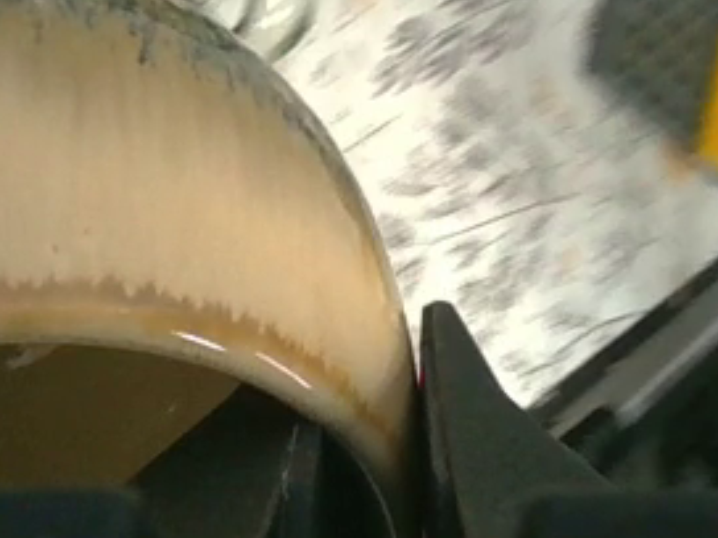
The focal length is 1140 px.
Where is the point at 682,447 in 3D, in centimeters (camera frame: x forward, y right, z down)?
(50.5, 14.3, 7.8)

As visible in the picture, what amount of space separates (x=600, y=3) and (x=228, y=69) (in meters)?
0.340

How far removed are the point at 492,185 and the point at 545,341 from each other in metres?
0.070

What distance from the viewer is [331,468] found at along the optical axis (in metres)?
0.089

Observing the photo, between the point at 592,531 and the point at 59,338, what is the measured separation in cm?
6.0

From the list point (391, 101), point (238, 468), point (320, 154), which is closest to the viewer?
point (238, 468)

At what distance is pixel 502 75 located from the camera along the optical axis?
390 millimetres

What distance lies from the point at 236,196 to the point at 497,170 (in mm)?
302

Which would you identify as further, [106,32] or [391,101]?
[391,101]

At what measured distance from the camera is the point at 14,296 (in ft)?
0.280

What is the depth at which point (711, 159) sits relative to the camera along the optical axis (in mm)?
487

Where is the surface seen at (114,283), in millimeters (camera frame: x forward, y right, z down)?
(89, -19, 1)

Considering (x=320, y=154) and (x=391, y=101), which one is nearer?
(x=320, y=154)

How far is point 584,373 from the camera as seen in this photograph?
0.452 m

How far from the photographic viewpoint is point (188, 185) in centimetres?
9.8

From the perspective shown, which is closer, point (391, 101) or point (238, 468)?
point (238, 468)

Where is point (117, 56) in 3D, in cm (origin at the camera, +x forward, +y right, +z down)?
(10.2, -2.2, -1.9)

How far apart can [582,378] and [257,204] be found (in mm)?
367

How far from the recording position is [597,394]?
0.463 meters

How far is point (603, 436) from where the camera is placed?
466 mm

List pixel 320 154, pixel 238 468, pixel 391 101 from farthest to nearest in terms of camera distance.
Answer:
pixel 391 101 → pixel 320 154 → pixel 238 468

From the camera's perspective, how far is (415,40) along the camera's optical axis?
0.357m

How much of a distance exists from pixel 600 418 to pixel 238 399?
1.244 feet
